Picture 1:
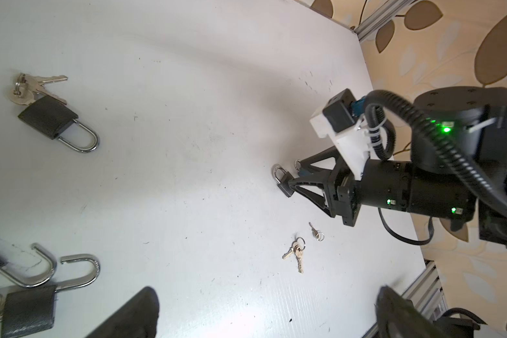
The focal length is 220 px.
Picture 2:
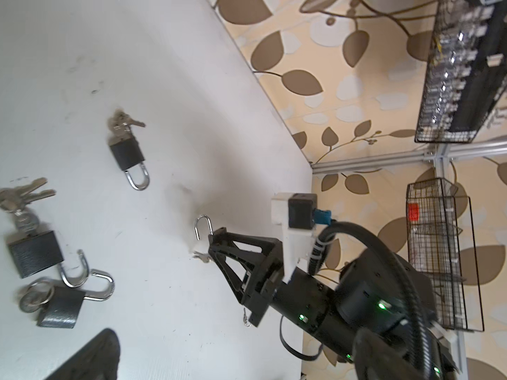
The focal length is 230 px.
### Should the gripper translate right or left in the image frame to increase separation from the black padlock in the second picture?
right

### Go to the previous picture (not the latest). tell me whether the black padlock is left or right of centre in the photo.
left

